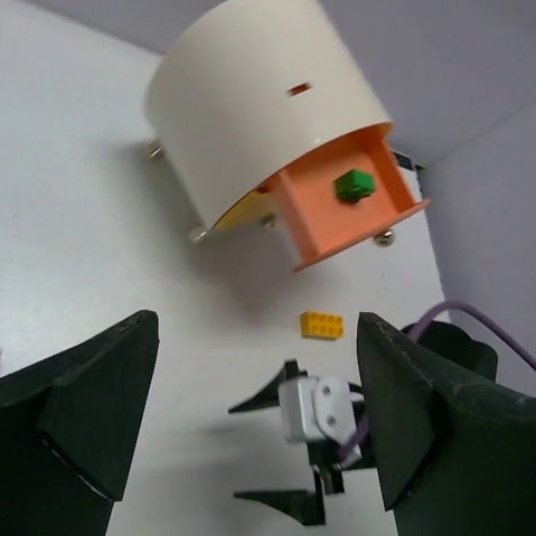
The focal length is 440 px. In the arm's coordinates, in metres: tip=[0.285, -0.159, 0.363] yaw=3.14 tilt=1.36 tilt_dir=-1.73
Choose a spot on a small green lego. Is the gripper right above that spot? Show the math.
Small green lego: at (355, 184)
Going straight down, the gripper lands at: (46, 414)
Error right in the image ≈ 0.215 m
Error up in the image ≈ 0.227 m
Image right, in the arm's axes = (cos(yaw), sin(yaw)) = (cos(3.14), sin(3.14)) = (-1.000, 0.002)
Image up, in the arm's axes = (-sin(yaw), cos(yaw)) = (-0.002, -1.000)
Move = error right · image right + error up · image up = 0.215 · (-1.000, 0.002) + 0.227 · (-0.002, -1.000) = (-0.215, -0.227) m
New position = tip + move = (0.285, -0.159) + (-0.215, -0.227) = (0.070, -0.386) m
Distance to move = √((-0.215)² + (-0.227)²) = 0.313 m
Lined up (within 0.02 m)? 0.313 ≥ 0.02, so no
